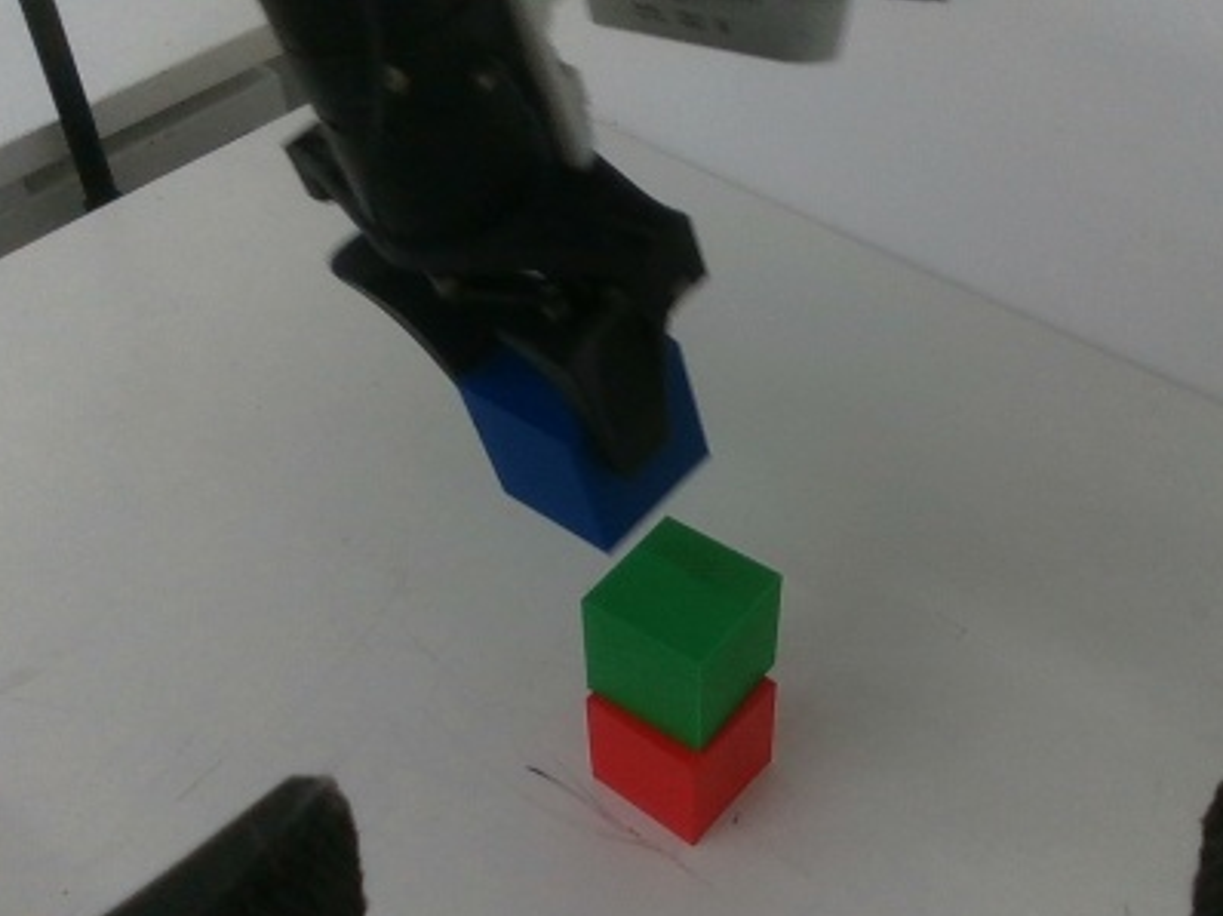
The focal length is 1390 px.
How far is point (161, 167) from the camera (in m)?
0.960
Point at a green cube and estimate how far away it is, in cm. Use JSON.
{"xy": [680, 625], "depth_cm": 44.8}
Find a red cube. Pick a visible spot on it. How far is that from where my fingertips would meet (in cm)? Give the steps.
Where the fingertips would meet: at (775, 882), depth ~ 11.9 cm
Red cube: at (680, 760), depth ~ 48.0 cm
Forward = object depth - fingertip depth = 48.0 - 11.9 = 36.1 cm
Right of the fingertips ~ -1.0 cm
Down from the fingertips ~ 5.6 cm
Distance = sqrt(forward**2 + right**2 + down**2) = sqrt(36.1**2 + (-1.0)**2 + 5.6**2) = 36.5 cm
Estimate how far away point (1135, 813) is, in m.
0.528
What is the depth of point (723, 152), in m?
0.826
